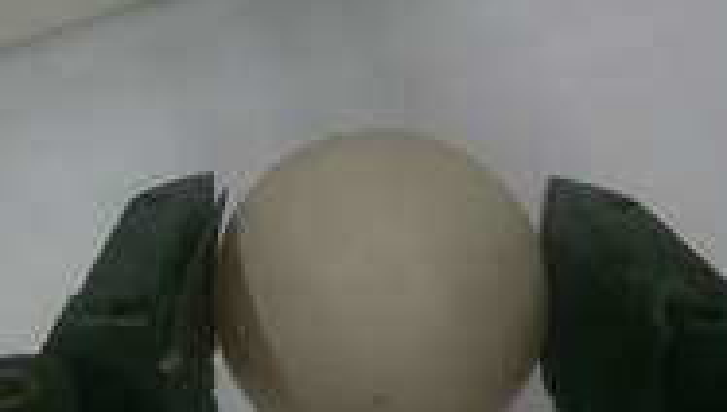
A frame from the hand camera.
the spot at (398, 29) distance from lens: 27.7 cm
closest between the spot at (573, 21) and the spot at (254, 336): the spot at (254, 336)
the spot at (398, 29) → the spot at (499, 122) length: 4.5 cm
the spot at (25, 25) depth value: 23.3 cm
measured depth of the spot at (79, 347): 7.1 cm
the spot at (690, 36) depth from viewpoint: 29.9 cm
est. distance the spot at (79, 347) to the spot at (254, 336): 2.1 cm
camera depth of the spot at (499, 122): 27.6 cm
